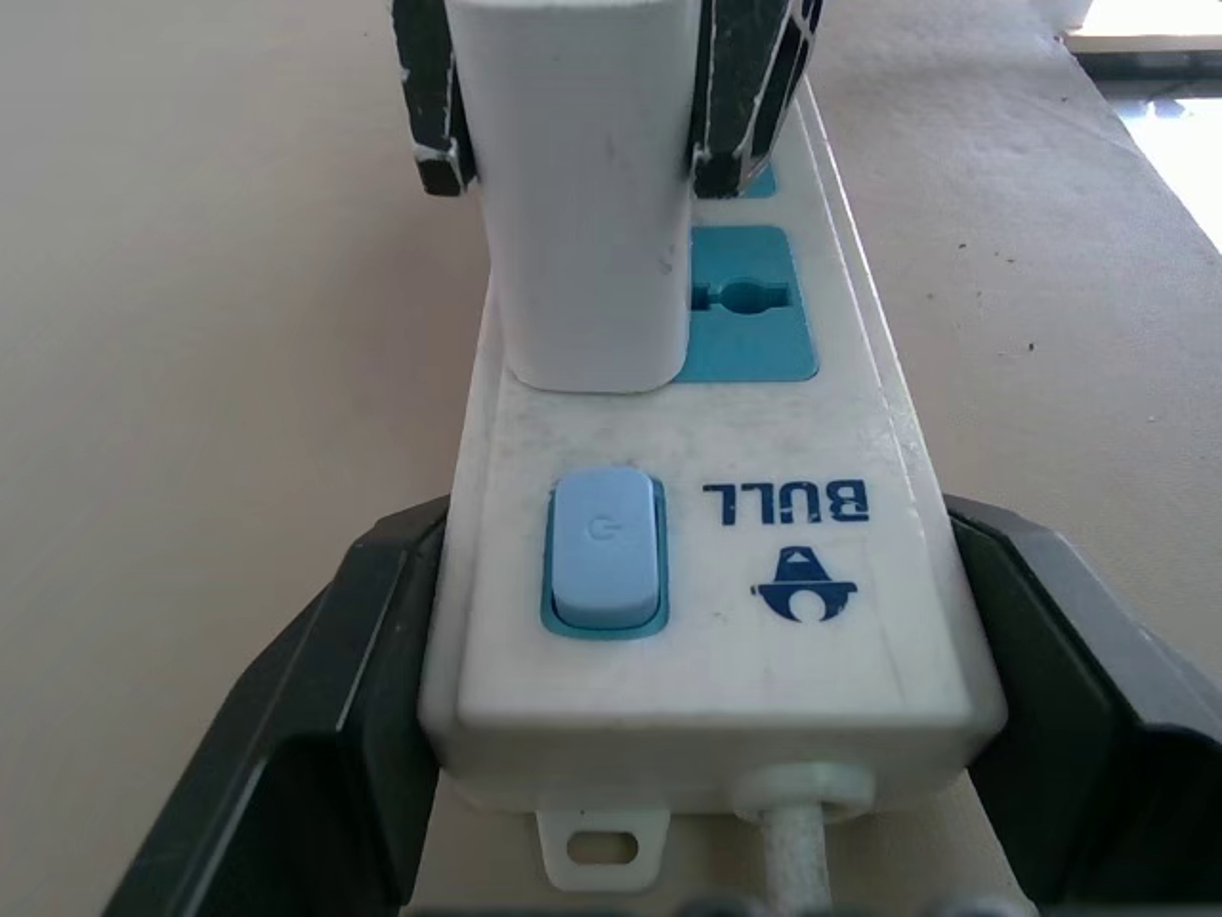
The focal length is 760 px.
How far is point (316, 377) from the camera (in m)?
0.139
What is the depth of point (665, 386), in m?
0.094
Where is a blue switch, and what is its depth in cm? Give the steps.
Location: (606, 553)
Edges: (547, 549), (663, 549)
Size in the image = 663 - 547 = 116 px
True size: about 1.2 cm
Depth = focal length * true size / size in the image = 760 * 1.2 / 116 = 7.9 cm
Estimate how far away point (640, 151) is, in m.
0.069
